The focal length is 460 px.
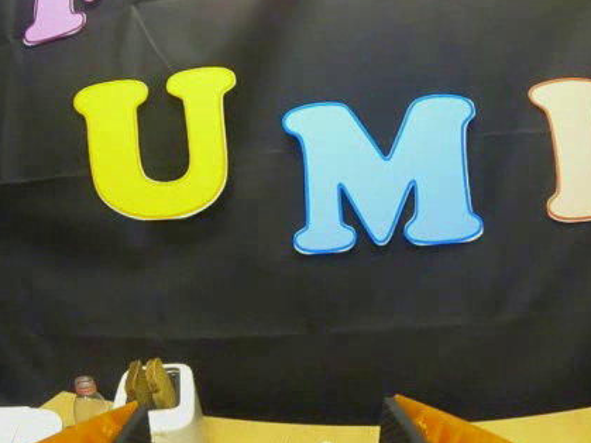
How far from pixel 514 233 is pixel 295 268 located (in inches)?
15.87

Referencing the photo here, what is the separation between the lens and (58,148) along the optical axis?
0.840 m

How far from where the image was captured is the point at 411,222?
78.3 centimetres

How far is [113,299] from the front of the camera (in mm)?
850

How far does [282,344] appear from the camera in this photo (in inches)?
32.26

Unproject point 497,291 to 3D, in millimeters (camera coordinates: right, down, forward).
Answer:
(365, 142, 757)

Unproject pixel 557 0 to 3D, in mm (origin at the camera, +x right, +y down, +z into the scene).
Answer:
(551, -508, 718)

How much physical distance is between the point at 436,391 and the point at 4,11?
1.331 meters

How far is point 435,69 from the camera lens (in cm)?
76.0

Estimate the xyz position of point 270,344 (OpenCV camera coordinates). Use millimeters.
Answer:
(-45, 262, 822)

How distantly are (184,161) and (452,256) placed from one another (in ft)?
1.710

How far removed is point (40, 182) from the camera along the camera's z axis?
2.767 feet

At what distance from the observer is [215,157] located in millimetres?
801

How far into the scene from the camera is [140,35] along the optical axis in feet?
2.667

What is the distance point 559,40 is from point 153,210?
2.891ft

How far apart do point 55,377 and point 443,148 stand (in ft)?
3.213

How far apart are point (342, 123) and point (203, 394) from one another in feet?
2.132

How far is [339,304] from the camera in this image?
804 mm
